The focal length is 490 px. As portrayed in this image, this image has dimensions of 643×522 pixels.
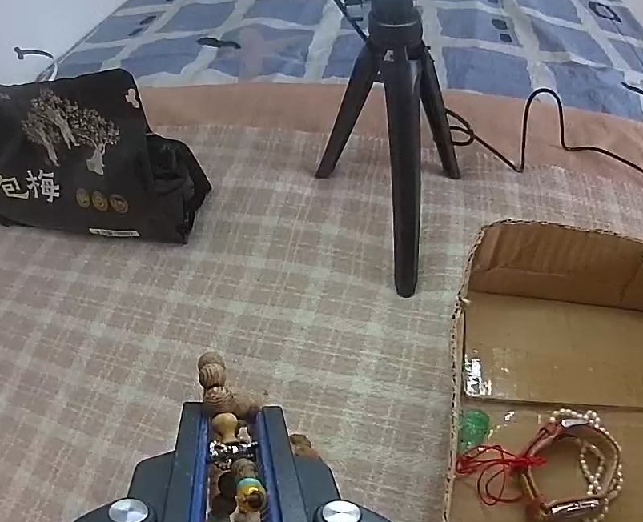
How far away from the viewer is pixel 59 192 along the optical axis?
0.361 meters

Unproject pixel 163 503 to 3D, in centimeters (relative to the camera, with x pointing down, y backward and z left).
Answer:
(4.4, -7.7, 2.7)

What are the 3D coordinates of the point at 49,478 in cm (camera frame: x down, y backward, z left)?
(13.8, -25.2, 16.6)

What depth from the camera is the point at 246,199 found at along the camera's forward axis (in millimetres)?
401

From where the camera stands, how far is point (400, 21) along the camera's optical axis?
0.258 meters

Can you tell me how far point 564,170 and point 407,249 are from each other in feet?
0.645

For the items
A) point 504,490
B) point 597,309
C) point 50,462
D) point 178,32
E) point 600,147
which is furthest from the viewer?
point 178,32

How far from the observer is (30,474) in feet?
0.833

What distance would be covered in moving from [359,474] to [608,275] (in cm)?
20.7

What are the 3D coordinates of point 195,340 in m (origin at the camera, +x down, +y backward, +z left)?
(0.053, -0.316, 0.083)

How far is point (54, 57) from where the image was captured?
70.5 cm

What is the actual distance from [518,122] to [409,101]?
22.8cm

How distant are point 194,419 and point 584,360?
0.881ft

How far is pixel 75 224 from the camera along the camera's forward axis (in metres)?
0.374

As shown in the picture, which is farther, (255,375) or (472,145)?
(472,145)

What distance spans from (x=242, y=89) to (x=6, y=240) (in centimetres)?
29.4

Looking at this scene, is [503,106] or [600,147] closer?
[600,147]

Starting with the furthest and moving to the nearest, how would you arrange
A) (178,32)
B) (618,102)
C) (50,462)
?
1. (178,32)
2. (618,102)
3. (50,462)

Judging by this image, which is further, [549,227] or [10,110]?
[10,110]

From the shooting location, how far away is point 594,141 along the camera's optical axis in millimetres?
433

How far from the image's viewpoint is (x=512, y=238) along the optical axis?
0.291 metres

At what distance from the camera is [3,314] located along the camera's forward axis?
33.6 centimetres

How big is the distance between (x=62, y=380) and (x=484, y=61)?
581 mm
